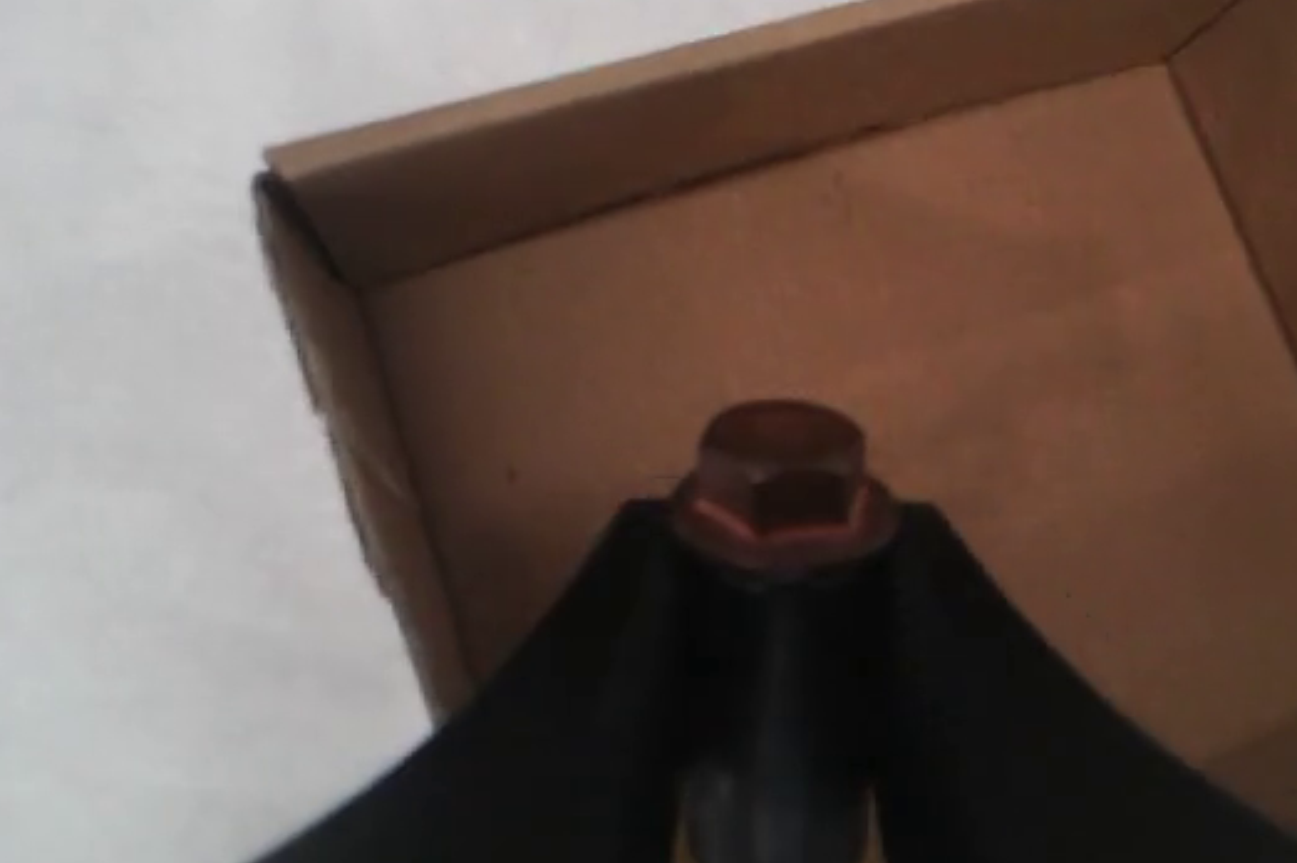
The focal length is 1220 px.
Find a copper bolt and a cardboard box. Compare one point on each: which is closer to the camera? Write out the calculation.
Copper bolt: at (782, 499), depth ≈ 9.9 cm
Cardboard box: at (1092, 214), depth ≈ 22.8 cm
Depths: 9.9 < 22.8
Closer: copper bolt
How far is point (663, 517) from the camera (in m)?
0.11
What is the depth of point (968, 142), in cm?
22.7
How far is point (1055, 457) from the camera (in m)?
0.21
